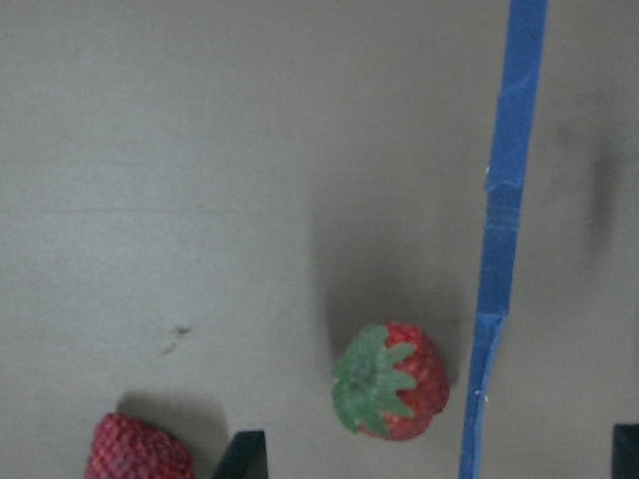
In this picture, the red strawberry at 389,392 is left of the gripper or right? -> left
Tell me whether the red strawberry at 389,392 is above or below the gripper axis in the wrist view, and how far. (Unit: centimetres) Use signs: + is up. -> +1.9
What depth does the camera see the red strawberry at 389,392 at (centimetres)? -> 14.6
